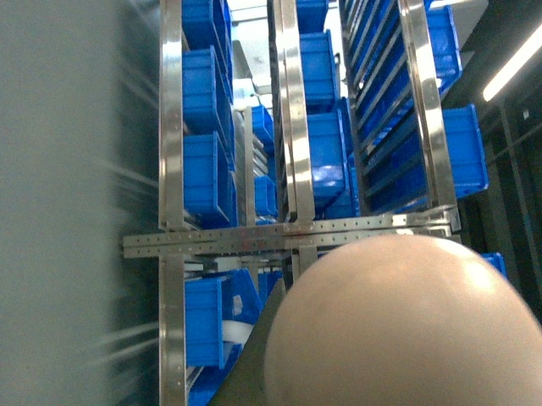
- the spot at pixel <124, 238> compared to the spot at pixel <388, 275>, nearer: the spot at pixel <388, 275>
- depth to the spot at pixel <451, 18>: 147 centimetres
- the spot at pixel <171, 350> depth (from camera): 134 centimetres
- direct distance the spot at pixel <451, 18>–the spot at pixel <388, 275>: 180 centimetres
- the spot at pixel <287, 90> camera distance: 143 centimetres
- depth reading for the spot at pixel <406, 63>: 147 centimetres
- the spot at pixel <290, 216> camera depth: 138 centimetres
